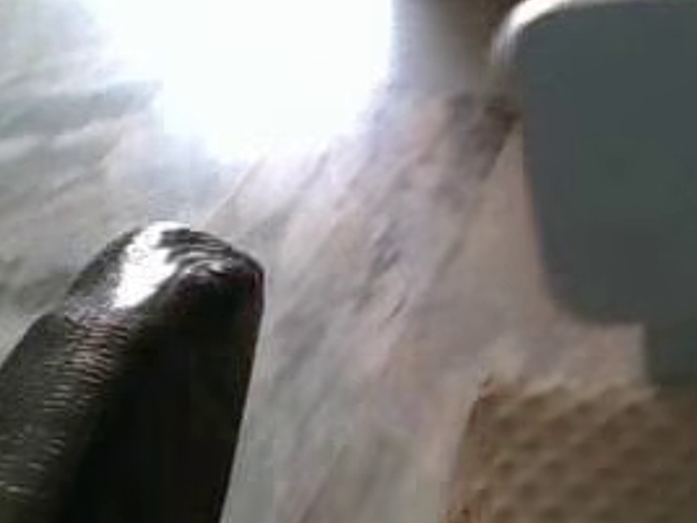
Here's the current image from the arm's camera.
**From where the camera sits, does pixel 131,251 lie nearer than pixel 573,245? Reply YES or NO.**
YES

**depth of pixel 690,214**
~51.5 cm

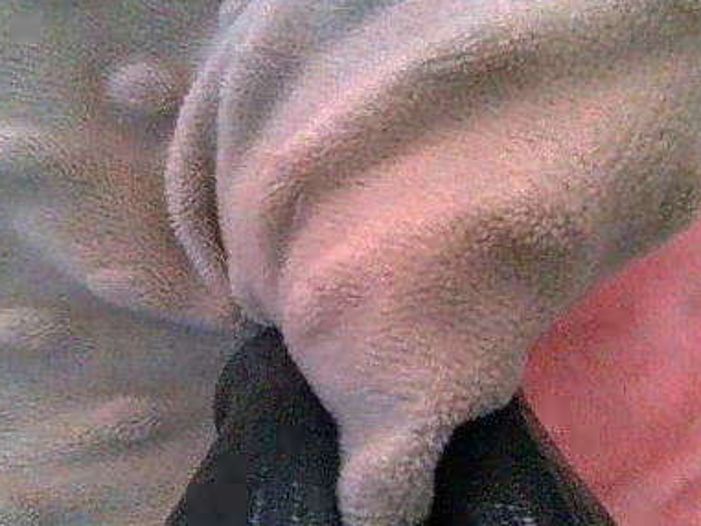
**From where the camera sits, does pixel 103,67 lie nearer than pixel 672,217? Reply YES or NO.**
NO

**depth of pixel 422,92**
~6.8 cm

